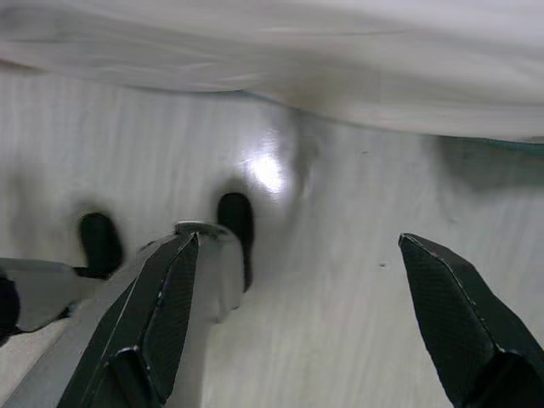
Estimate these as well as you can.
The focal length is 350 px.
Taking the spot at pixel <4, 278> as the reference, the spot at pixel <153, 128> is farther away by 9 in.
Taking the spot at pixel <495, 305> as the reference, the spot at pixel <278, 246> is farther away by 22 in.
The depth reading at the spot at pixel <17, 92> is 23 in.
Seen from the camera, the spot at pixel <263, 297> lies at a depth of 25 in.
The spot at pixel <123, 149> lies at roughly 24 in from the camera.
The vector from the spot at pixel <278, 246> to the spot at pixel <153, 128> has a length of 12 in.
